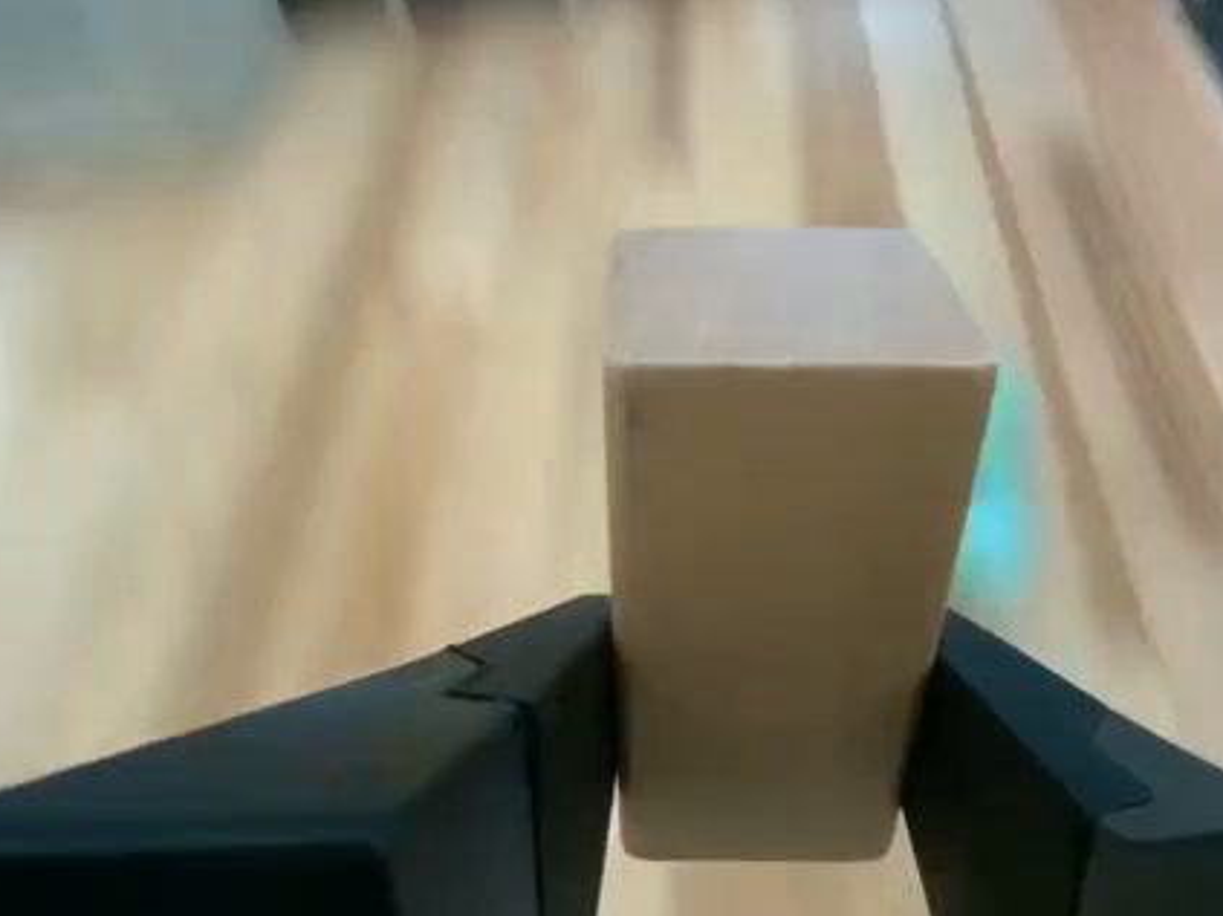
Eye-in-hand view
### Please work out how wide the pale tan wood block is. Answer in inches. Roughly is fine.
around 1 inch

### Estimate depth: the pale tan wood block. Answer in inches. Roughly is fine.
around 3 inches

